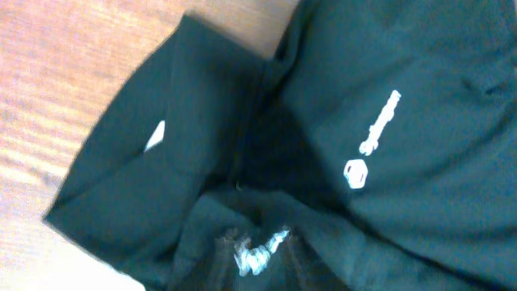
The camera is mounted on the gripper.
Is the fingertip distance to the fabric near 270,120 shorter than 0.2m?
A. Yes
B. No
A.

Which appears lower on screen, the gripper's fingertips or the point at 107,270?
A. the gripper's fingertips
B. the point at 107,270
B.

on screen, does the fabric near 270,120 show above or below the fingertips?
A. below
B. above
B.

